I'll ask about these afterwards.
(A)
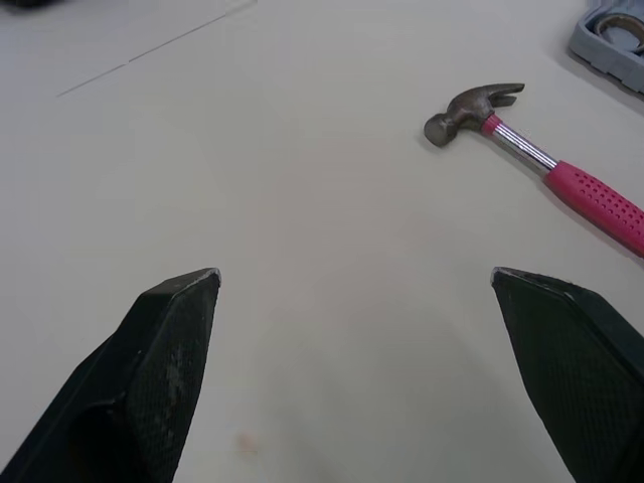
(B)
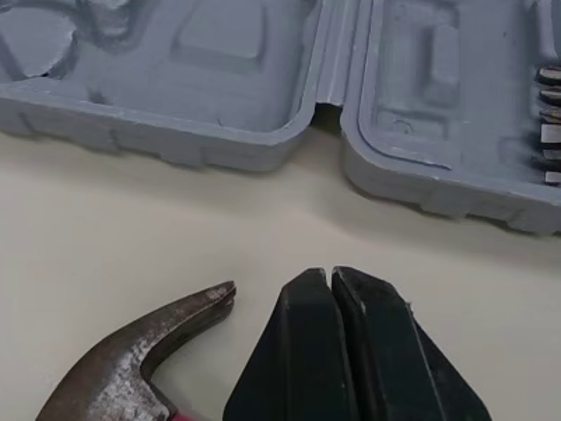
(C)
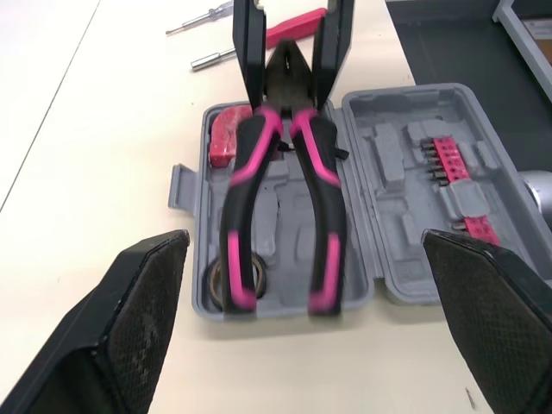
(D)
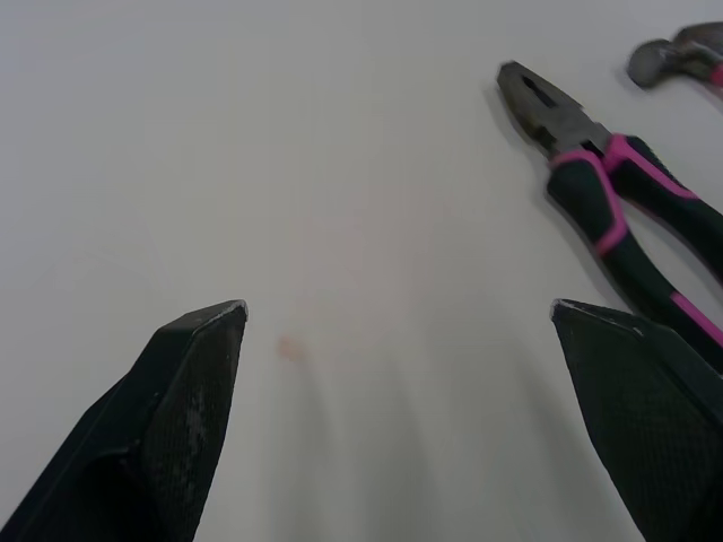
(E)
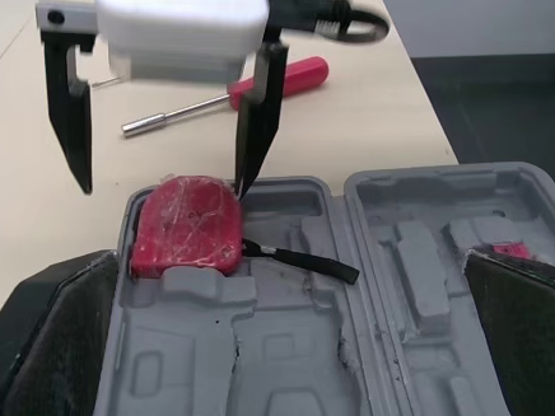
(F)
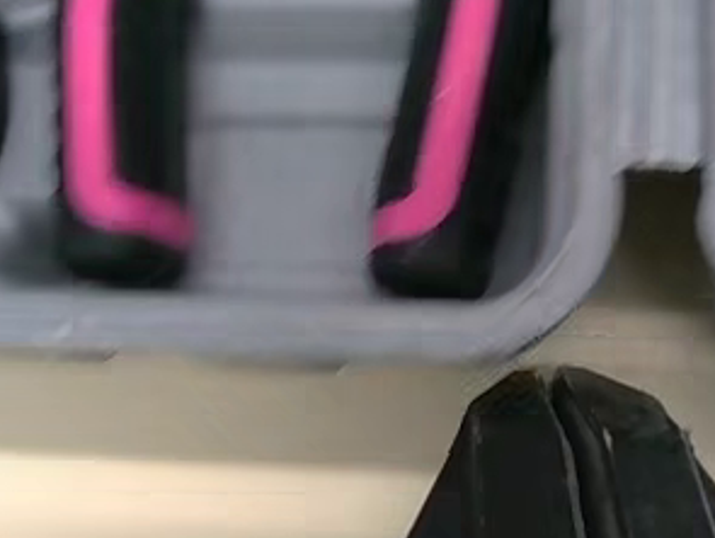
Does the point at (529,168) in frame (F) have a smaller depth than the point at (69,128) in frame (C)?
yes
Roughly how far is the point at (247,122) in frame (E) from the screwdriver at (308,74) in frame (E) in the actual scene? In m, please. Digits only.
0.187
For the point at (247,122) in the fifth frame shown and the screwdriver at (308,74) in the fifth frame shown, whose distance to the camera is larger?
screwdriver at (308,74) in the fifth frame shown
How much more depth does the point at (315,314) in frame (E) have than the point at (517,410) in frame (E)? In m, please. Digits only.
0.160
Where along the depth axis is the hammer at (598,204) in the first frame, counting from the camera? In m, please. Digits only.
0.227
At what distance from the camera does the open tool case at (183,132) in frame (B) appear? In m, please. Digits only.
0.142
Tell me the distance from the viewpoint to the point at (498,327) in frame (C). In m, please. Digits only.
0.069
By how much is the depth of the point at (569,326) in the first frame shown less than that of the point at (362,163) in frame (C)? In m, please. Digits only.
0.196
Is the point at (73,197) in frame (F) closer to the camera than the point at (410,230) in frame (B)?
yes
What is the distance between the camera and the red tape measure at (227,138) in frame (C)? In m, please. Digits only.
0.284
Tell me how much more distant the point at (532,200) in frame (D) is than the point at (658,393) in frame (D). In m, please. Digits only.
0.120
